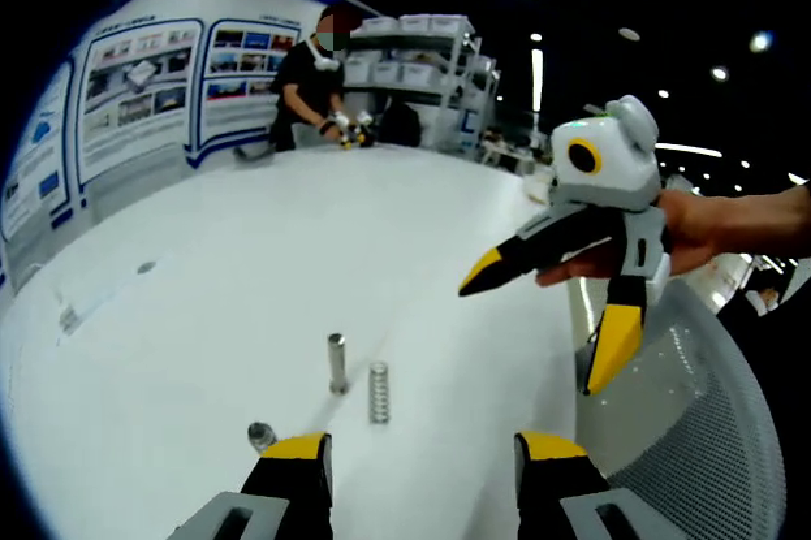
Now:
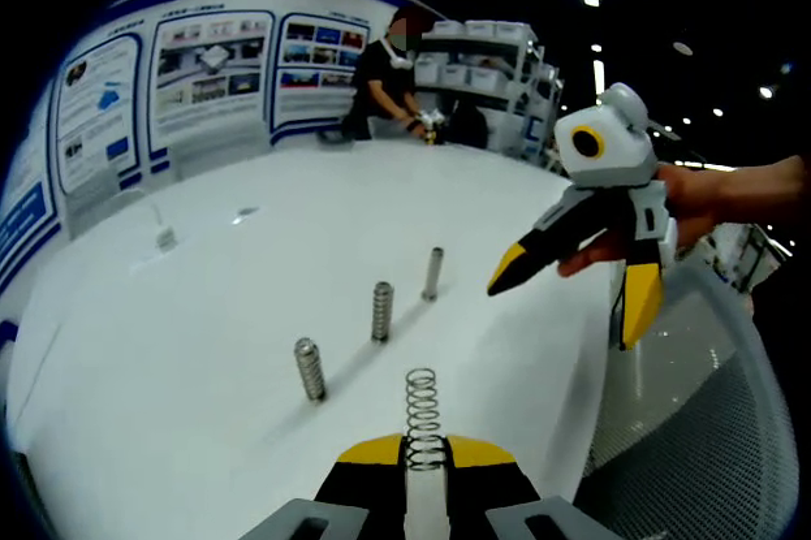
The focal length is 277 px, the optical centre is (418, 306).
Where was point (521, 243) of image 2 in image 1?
moved
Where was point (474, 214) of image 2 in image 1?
[402, 235]
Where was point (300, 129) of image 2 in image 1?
[227, 143]
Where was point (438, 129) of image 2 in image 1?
[366, 131]
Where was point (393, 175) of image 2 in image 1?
[311, 193]
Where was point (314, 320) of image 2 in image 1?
[210, 440]
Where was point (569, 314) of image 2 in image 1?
[528, 369]
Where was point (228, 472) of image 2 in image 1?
out of view
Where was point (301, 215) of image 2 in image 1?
[199, 268]
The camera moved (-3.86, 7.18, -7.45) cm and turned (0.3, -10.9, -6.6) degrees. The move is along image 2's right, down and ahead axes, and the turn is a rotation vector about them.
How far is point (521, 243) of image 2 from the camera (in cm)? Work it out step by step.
Same point in image 1: it moved, so can't triangulate
Depth by eye ≈ 21.4 cm
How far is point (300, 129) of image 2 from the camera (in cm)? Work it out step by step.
Same point in image 1: (227, 143)
Lens distortion: too large to triangulate
Depth by eye ≈ 185.4 cm
